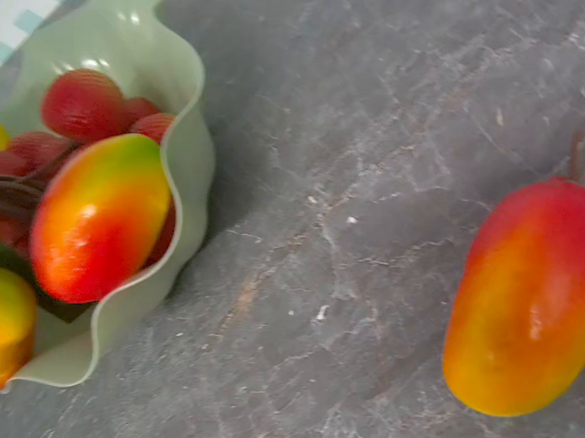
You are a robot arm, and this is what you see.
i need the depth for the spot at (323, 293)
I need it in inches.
In camera coordinates, the spot at (323, 293) has a depth of 9.1 inches.

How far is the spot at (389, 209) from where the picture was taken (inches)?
From the lens, the spot at (389, 209) is about 8.7 inches away.

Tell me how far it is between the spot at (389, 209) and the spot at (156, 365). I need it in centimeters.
The estimated distance from the spot at (156, 365) to the spot at (389, 209) is 18.1 centimeters.

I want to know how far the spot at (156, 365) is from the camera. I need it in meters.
In camera coordinates, the spot at (156, 365) has a depth of 0.298 meters.

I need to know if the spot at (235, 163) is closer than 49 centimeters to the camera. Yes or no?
Yes

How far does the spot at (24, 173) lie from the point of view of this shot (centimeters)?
The camera sees the spot at (24, 173) at a depth of 28.9 centimeters.

